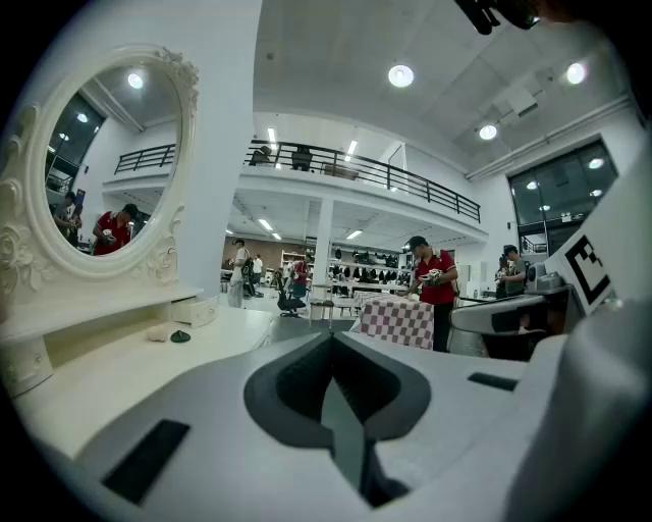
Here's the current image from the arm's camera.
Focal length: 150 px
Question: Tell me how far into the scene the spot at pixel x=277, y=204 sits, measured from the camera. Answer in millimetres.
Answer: 3451mm

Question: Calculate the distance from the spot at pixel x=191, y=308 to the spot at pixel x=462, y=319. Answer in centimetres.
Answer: 61.6cm

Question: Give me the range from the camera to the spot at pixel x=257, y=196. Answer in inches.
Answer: 119.2in

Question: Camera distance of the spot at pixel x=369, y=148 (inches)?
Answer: 170.5in

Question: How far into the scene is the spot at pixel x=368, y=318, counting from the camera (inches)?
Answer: 49.6in

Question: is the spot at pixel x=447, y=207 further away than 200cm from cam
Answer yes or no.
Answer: yes

